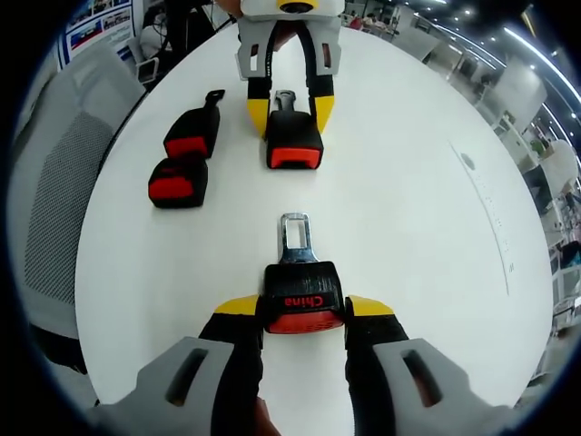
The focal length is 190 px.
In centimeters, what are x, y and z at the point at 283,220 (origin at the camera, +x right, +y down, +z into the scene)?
(-1.0, 0.1, 15.7)

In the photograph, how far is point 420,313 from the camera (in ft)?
0.440

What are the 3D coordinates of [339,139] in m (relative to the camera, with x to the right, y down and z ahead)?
(0.052, -0.096, 0.216)

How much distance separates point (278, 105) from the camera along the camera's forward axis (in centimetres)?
23.0

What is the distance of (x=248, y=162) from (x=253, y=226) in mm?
71

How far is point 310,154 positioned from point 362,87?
259mm

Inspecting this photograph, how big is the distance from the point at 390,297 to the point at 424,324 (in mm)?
51

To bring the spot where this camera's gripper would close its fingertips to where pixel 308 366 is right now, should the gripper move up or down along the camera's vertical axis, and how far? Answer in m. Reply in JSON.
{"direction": "down", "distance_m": 0.045}

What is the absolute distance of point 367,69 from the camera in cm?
35.2

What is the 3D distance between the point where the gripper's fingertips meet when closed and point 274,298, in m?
0.026

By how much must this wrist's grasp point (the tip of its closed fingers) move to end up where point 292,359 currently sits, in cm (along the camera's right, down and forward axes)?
(-0.7, 3.8, -1.5)

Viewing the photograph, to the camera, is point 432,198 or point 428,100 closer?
point 432,198

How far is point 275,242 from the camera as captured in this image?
15.0 cm

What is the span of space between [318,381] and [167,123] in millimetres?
340

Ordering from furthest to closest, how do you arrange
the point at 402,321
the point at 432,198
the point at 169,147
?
the point at 432,198
the point at 169,147
the point at 402,321

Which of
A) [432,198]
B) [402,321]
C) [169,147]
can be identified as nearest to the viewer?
[402,321]

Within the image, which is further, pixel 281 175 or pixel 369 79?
pixel 369 79

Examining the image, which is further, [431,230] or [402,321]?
[431,230]

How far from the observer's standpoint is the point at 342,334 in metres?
0.122

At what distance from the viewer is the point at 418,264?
156 millimetres

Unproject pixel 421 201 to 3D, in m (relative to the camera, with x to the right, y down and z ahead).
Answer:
(0.148, -0.021, 0.193)

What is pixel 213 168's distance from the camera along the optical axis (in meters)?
0.175

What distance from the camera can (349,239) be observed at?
15.9 centimetres

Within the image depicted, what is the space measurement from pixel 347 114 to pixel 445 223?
199mm

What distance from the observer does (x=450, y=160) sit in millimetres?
251

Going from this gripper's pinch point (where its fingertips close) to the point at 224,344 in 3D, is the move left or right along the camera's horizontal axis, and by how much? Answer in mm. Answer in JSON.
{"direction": "left", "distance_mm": 32}

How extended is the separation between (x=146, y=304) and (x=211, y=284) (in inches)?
2.54
